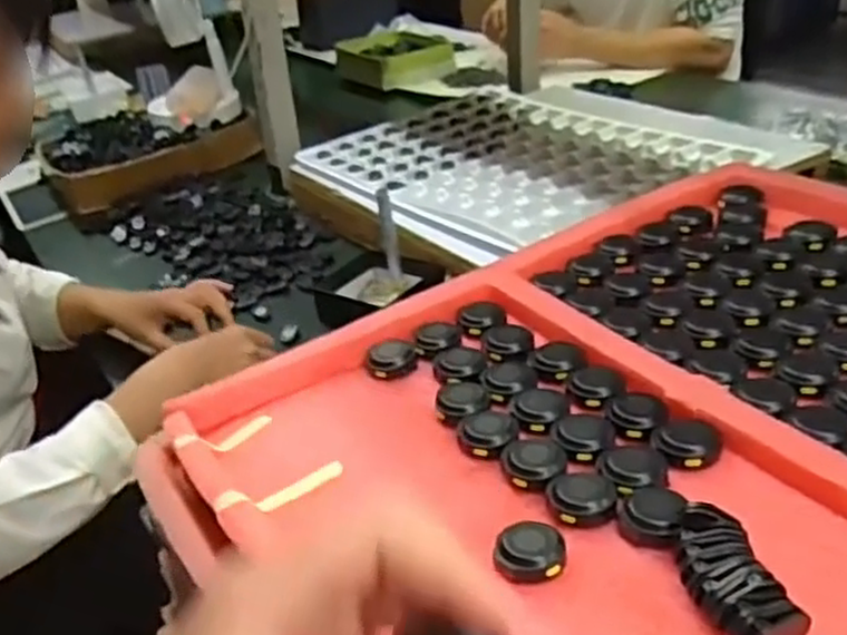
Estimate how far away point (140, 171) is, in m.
1.41
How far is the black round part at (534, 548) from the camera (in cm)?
36.2
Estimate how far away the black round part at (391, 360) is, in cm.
50.4
